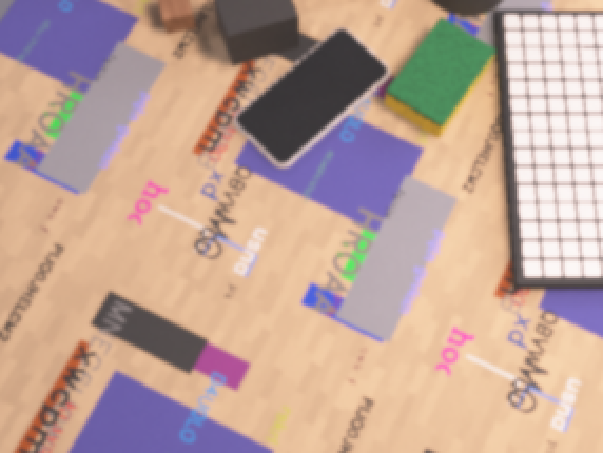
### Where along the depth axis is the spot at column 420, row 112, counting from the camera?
962 mm

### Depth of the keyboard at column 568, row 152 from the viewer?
967 mm

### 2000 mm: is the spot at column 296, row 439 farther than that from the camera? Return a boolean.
False

